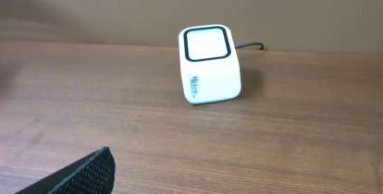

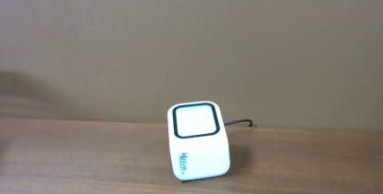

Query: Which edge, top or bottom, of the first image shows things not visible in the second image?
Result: bottom
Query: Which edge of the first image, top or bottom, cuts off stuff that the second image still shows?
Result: top
